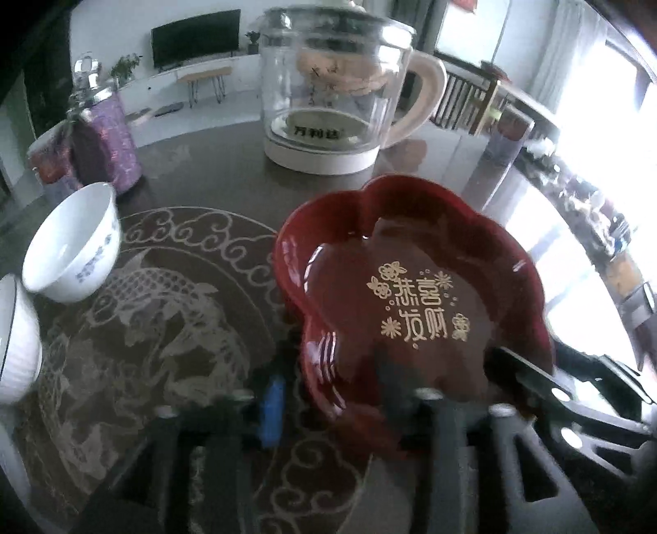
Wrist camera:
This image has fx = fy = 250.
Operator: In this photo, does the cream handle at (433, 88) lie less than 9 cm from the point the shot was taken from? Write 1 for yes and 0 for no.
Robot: 0
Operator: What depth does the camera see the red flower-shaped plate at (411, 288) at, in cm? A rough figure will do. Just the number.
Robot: 16
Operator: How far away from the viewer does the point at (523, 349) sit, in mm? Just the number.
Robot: 128
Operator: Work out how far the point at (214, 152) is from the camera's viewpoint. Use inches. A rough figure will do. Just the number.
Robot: 10
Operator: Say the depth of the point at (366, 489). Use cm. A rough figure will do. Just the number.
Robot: 11
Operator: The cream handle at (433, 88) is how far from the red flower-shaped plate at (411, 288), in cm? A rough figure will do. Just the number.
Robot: 25
